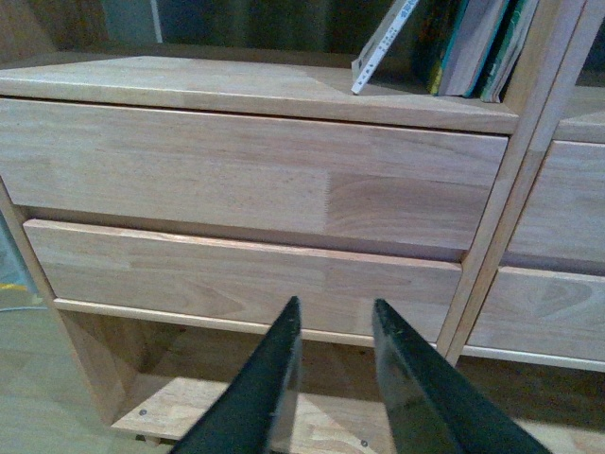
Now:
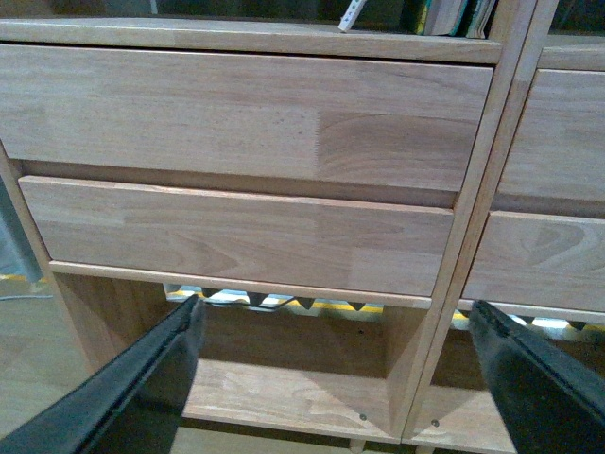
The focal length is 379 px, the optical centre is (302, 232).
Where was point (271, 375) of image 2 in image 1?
hidden
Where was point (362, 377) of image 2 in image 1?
[363, 401]
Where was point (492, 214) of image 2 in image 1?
[500, 270]
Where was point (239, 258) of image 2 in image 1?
[245, 303]
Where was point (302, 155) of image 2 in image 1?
[312, 212]
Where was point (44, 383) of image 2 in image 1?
[47, 400]
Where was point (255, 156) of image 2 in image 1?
[264, 211]
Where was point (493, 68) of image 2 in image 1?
[508, 138]
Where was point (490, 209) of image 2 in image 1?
[498, 266]
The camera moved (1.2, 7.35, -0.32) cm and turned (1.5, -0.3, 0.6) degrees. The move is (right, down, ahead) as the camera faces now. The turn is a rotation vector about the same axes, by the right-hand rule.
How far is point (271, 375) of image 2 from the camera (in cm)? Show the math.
Same point in image 1: hidden, so can't triangulate
Estimated depth ≈ 79.7 cm
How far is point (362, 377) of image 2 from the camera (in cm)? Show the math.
Same point in image 1: (363, 401)
Lens distortion: small
Corrected for the turn = (363, 401) rotated by (-1.5, 0.3, -0.6) degrees = (368, 413)
Shift in y = 413 − 377 = 36 px
Pixels from centre = 413 − 232 = 181 px
Depth = (focal length × move down − pixels from centre × move ahead) ÷ shift = (379 × 7.35 − 181 × (-0.32)) ÷ 36 = (2785.65 − (-57.92)) ÷ 36 = 2843.57 ÷ 36 = 79.0 cm
